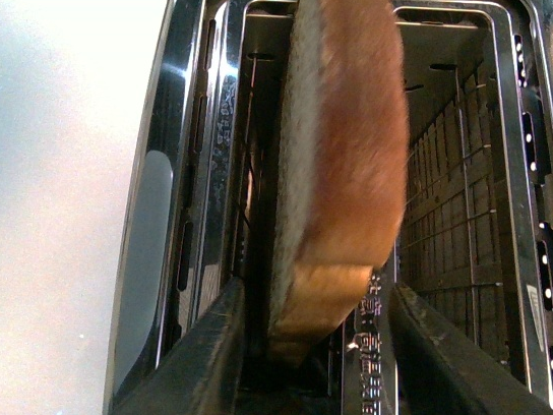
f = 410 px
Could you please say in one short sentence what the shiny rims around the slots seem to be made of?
They seem to be made of shiny metal.
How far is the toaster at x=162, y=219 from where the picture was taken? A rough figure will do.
12 cm
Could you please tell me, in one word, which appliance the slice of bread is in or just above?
Toaster
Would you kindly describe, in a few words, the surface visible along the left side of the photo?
A plain, pale surface
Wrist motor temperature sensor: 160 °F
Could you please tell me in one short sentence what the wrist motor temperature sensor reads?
The wrist motor temperature sensor reads 160 °F.
